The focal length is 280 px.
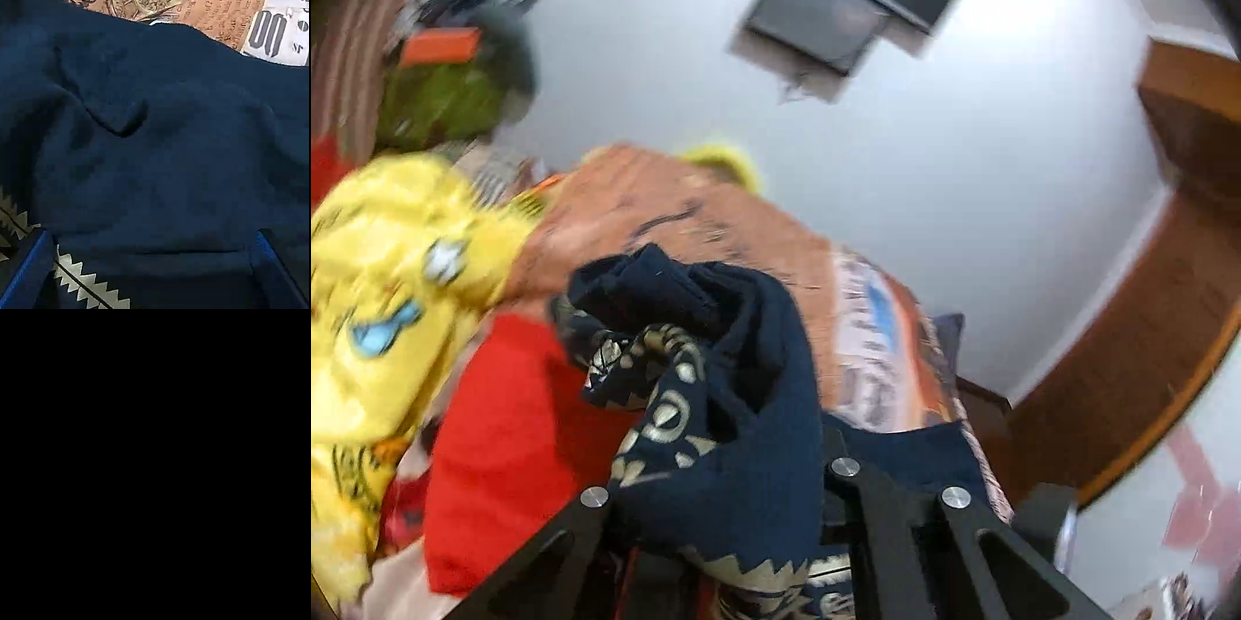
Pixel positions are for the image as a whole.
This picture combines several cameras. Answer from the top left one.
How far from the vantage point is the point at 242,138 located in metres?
0.111

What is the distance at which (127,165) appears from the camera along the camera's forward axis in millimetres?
113

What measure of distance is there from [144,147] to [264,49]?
6.81 inches

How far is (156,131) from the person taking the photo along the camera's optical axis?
11.6 centimetres

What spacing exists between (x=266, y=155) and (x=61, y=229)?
8.9 cm

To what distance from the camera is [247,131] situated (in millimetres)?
112

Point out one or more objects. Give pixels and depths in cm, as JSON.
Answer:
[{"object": "navy garment", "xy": [157, 141], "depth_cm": 11.5}]

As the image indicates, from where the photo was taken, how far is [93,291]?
97 mm

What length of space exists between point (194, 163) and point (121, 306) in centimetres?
6.2

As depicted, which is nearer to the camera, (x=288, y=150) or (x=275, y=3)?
(x=288, y=150)

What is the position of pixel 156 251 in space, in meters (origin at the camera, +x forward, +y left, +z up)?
(0.101, -0.001, -0.036)

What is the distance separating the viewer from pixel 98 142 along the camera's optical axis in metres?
0.116

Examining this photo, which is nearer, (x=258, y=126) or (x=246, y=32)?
(x=258, y=126)

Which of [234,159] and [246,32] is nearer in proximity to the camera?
[234,159]

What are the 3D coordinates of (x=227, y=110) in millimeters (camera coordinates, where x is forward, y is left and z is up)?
(114, -30, 18)

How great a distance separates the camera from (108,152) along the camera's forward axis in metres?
0.115

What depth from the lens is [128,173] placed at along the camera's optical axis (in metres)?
0.112

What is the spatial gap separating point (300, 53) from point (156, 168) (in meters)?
0.201
